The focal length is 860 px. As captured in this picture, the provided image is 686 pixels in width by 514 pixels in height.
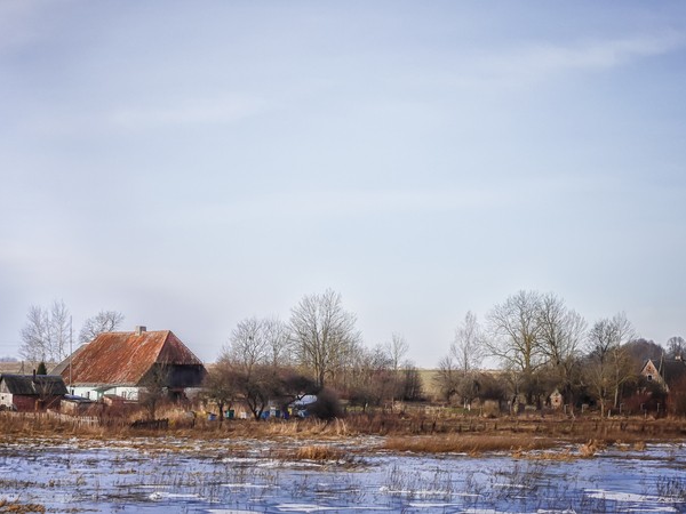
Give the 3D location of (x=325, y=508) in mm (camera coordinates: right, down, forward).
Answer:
(-402, 5708, 19402)

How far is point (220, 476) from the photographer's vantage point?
24.5 meters

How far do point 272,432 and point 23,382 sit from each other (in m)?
21.1

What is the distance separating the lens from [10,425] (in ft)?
133

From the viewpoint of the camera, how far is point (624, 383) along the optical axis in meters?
68.0

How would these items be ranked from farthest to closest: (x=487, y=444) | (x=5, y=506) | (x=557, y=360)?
(x=557, y=360)
(x=487, y=444)
(x=5, y=506)

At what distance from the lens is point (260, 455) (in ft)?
103

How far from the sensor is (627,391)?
68.5 m

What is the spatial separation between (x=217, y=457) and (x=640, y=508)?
15099 millimetres

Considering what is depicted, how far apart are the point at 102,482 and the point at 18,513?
5789 mm

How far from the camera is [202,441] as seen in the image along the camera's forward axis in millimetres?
37305

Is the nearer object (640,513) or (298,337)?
(640,513)

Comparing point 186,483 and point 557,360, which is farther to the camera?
point 557,360

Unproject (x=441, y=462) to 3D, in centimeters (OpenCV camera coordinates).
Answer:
(369, 767, 3210)

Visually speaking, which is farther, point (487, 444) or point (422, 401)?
point (422, 401)

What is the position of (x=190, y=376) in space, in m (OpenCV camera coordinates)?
(-11.05, 8.66, 61.88)

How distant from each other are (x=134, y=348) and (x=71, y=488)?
4412cm

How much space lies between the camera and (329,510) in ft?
63.1

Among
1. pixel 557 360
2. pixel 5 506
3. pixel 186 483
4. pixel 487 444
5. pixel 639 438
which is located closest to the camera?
pixel 5 506

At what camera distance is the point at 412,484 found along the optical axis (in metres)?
24.2

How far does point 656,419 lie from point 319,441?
1191 inches

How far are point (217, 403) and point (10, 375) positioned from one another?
16561mm

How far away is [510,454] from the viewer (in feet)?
116
